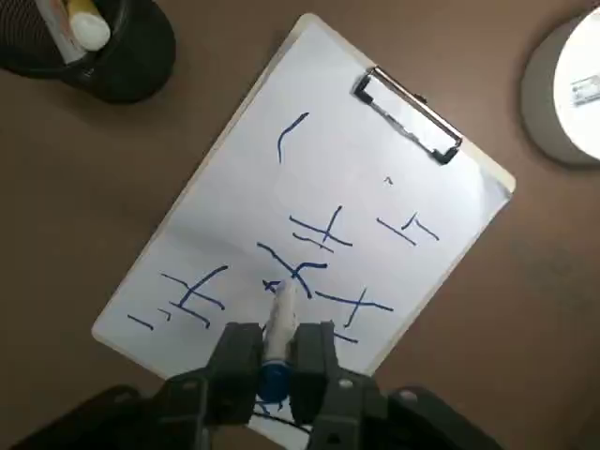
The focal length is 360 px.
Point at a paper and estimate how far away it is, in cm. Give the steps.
Location: (315, 197)
Edges: (199, 175), (401, 333)
Apparent size = sqrt((401 - 199)^2 + (333 - 175)^2) = 256 px
Physical size: about 21.7 cm
Distance = focal length * physical size / apparent size = 360 * 21.7 / 256 = 30.5 cm
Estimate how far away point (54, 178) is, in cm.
27.6
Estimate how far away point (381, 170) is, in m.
0.292
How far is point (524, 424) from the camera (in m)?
0.344
